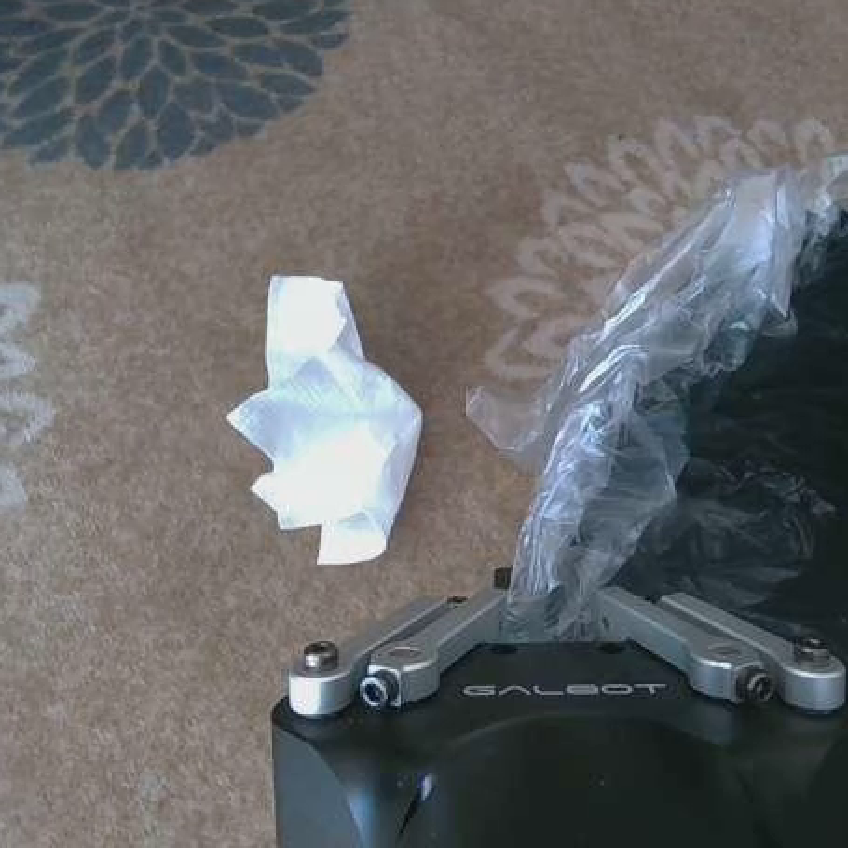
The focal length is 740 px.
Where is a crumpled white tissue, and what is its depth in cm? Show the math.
Pixel: (327, 420)
Edges: (249, 397), (416, 451)
Apparent span = √((416 - 249)² + (451 - 397)²) = 176 px
Real span ≈ 11.2 cm
Distance = focal length × real span / apparent span = 740 × 11.2 / 176 = 47.1 cm
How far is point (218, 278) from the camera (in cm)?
54.6
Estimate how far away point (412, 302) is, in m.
0.545
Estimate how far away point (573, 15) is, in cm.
68.3
